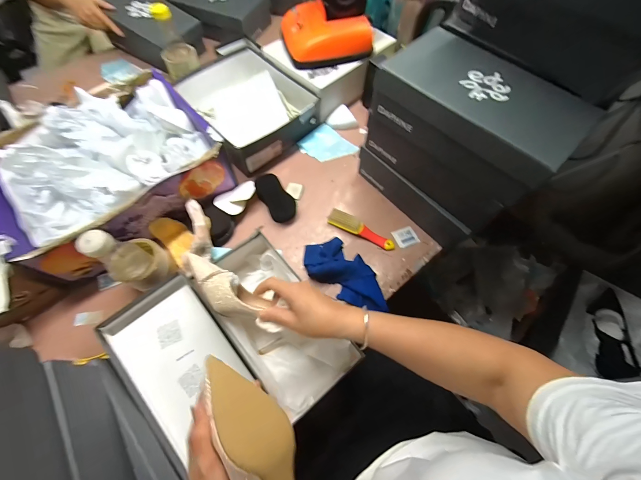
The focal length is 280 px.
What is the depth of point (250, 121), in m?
0.686
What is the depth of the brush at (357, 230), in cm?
61.0
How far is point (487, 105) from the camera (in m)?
0.407
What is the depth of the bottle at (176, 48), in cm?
75.3
